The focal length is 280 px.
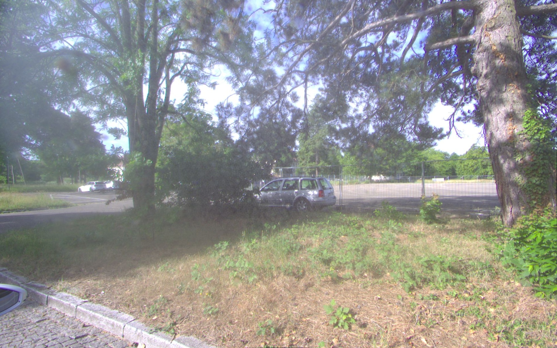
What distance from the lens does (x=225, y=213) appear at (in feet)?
31.8

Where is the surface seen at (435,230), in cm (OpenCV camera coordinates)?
(359, 112, 652)

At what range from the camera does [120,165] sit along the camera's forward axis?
5.57 m

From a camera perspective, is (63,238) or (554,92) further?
(554,92)

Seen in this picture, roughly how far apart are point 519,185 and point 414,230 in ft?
7.87

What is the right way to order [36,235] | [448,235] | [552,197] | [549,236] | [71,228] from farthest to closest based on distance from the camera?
[71,228], [36,235], [448,235], [552,197], [549,236]

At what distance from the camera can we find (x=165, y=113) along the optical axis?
9.64m

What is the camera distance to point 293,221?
9081 millimetres

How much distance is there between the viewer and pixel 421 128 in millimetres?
11120

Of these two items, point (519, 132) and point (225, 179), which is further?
point (225, 179)

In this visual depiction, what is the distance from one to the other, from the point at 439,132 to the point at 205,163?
28.8ft

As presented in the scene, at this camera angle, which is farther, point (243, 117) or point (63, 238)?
point (243, 117)

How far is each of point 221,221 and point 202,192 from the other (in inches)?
41.2

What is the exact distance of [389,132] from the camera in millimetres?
11410

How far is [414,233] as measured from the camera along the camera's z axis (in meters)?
5.68

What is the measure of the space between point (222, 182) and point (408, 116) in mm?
7758

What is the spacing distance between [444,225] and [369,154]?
4.94 meters

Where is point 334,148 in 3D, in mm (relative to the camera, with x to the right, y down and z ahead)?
(2730, -1453, 13889)

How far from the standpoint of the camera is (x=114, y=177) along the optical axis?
4.89 meters

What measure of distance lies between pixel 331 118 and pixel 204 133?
5139 millimetres

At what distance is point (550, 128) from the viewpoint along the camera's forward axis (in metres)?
4.41

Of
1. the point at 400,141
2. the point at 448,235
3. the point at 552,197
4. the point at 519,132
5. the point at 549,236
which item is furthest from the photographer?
the point at 400,141

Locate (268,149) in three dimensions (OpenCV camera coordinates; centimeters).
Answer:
(-32, -88, 868)
